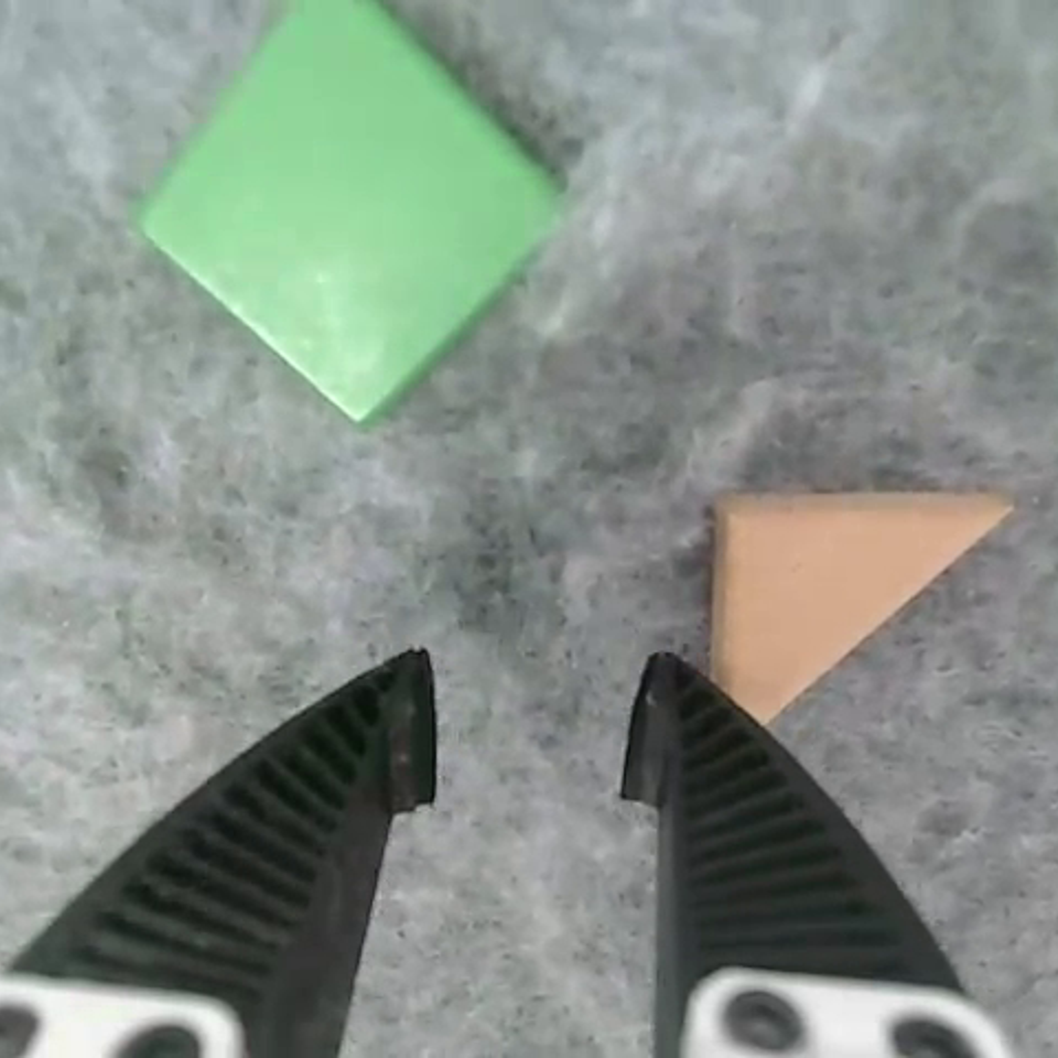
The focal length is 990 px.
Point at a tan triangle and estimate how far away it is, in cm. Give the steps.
Position in the image: (821, 583)
Endpoints: (779, 494), (886, 620)
Size in the image = sqrt((886 - 779)^2 + (620 - 494)^2) = 165 px
Real size: about 2.1 cm
Distance from the camera = focal length * real size / size in the image = 990 * 2.1 / 165 = 12.6 cm
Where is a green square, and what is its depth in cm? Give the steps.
Position in the image: (347, 203)
Endpoints: (228, 90), (478, 313)
Size in the image = sqrt((478 - 228)^2 + (313 - 90)^2) = 335 px
Real size: about 3.5 cm
Distance from the camera = focal length * real size / size in the image = 990 * 3.5 / 335 = 10.3 cm
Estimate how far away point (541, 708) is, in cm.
13.7
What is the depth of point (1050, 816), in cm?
14.3
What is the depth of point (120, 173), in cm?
11.6
